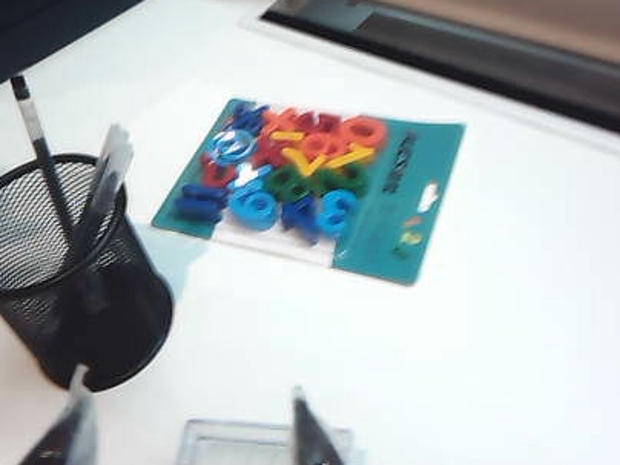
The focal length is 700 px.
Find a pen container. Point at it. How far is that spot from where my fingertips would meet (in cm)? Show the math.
Where the fingertips would meet: at (189, 409), depth: about 9.6 cm
Pen container: at (97, 309), depth: about 34.6 cm
Ahead = object depth - fingertip depth = 34.6 - 9.6 = 25.0 cm
Right of the fingertips: about -6.9 cm
Down from the fingertips: about 4.8 cm
Total distance = sqrt(ahead^2 + right^2 + down^2) = sqrt(25.0^2 + (-6.9)^2 + 4.8^2) = 26.4 cm
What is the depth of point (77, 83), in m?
0.600
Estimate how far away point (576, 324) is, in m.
0.351
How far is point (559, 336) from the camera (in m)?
0.348
